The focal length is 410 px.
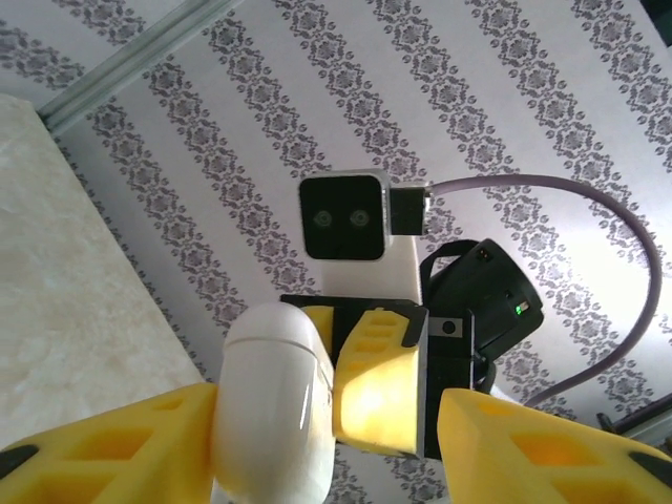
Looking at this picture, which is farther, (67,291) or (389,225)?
(67,291)

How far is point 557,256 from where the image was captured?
0.708 m

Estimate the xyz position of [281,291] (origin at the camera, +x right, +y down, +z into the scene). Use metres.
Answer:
(-0.085, 0.065, 0.753)

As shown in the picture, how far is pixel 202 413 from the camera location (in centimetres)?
8.1

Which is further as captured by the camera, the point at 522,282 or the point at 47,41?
the point at 47,41

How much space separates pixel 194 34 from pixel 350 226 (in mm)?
700

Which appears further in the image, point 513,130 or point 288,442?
point 513,130

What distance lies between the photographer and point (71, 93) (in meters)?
0.731

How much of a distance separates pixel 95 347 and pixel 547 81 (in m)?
0.791

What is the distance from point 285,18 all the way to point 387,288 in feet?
2.193

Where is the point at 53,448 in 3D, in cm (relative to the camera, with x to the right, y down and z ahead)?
(-4.3, 3.0, 6.4)

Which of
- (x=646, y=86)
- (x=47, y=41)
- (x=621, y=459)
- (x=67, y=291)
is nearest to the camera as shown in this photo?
(x=621, y=459)

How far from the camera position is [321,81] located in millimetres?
715

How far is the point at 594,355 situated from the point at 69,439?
32.92 inches

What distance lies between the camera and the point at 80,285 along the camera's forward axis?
55.6 cm

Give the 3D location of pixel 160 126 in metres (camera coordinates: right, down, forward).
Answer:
(-0.309, -0.236, 0.751)

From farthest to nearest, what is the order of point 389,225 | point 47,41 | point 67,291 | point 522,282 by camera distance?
1. point 47,41
2. point 67,291
3. point 522,282
4. point 389,225

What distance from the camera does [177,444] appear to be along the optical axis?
6.9 cm

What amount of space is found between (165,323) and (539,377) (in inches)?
25.81

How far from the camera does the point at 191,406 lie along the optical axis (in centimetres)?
8.0

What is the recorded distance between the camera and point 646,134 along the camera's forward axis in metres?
0.676

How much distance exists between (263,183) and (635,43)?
2.158 ft

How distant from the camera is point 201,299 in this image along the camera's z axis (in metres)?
0.767
